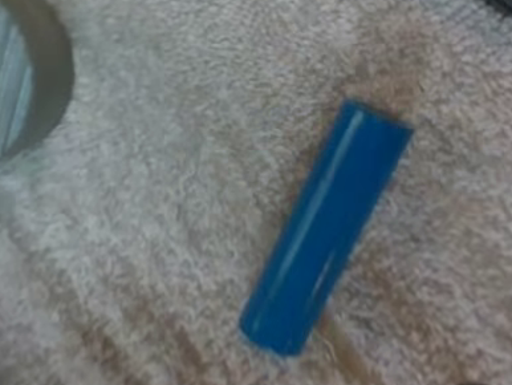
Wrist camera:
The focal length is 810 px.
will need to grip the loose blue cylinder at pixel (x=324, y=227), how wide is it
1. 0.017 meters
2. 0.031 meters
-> 1
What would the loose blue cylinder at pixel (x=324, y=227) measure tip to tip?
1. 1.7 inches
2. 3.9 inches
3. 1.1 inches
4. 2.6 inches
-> 4
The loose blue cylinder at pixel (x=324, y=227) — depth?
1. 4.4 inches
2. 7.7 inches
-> 2
